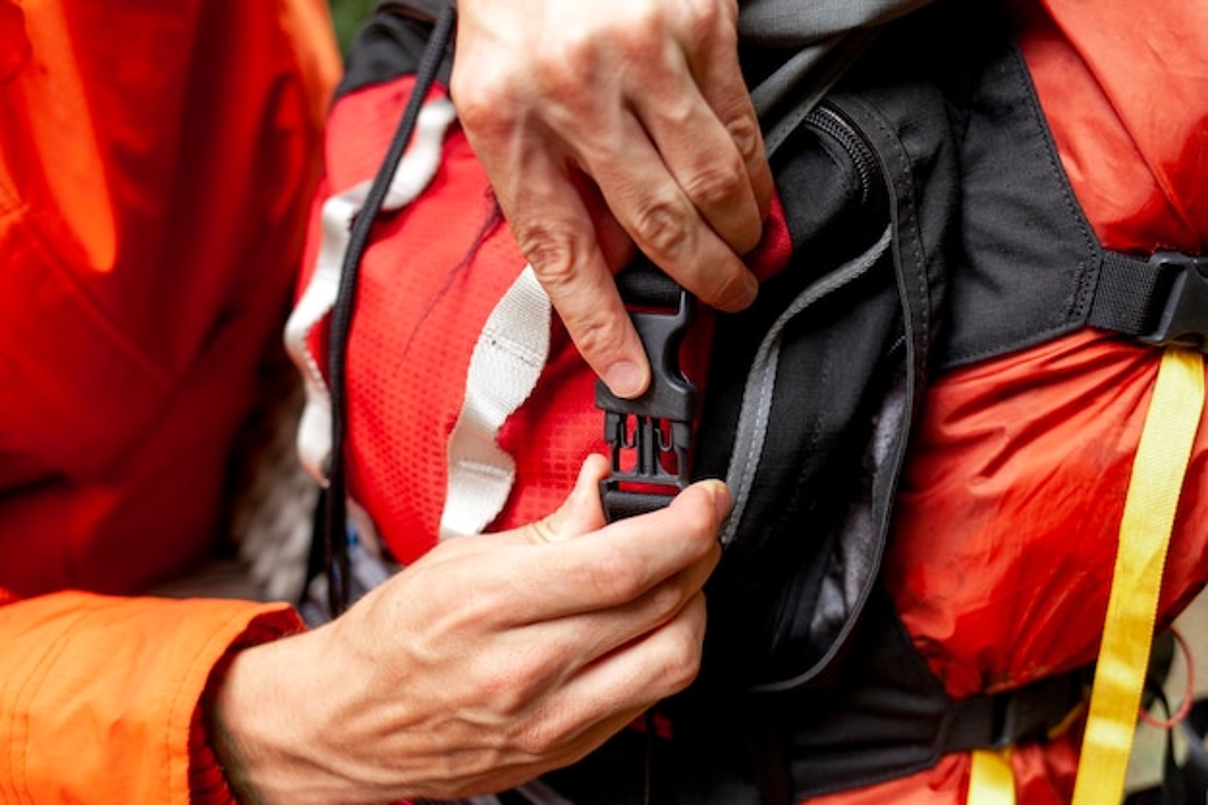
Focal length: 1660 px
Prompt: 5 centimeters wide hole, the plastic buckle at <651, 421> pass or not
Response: yep

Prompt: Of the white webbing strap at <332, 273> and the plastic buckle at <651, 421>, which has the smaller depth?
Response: the plastic buckle

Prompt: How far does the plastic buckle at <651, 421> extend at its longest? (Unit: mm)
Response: 71 millimeters

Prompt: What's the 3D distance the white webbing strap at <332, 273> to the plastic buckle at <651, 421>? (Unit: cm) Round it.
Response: 16 centimeters

